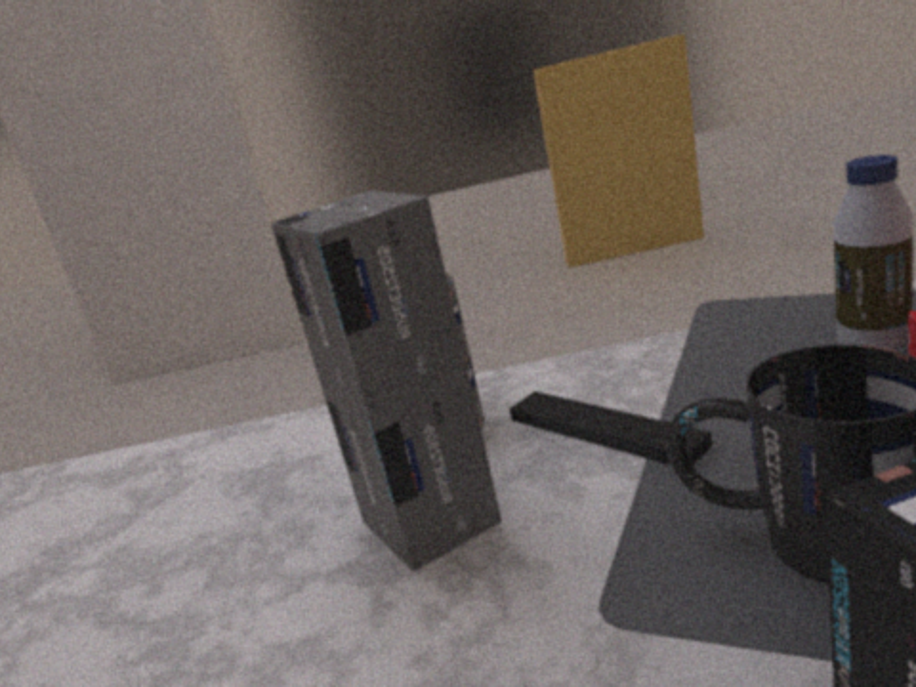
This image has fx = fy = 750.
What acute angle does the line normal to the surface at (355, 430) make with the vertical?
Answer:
90 degrees
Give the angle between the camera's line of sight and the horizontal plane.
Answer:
22 degrees
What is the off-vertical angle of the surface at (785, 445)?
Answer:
1 degree
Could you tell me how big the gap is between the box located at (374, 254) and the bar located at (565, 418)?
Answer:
8.2 centimetres
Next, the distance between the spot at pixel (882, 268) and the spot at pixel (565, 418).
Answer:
23.9 centimetres
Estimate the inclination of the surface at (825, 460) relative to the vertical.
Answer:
1 degree
